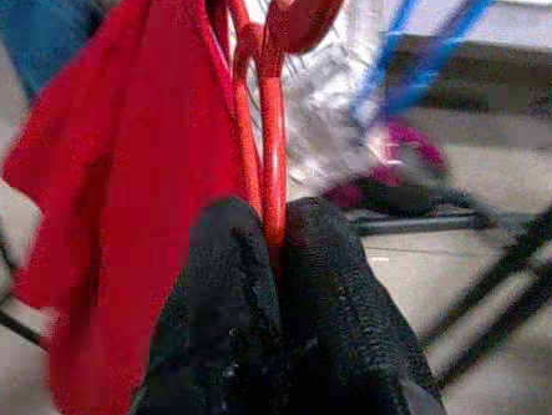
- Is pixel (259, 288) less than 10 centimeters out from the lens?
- Yep.
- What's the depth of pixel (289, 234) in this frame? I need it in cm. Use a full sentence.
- Measured from the camera, pixel (289, 234) is 8.4 centimeters away.
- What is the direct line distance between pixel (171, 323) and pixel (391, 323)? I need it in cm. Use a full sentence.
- Pixel (171, 323) and pixel (391, 323) are 2.8 centimeters apart.
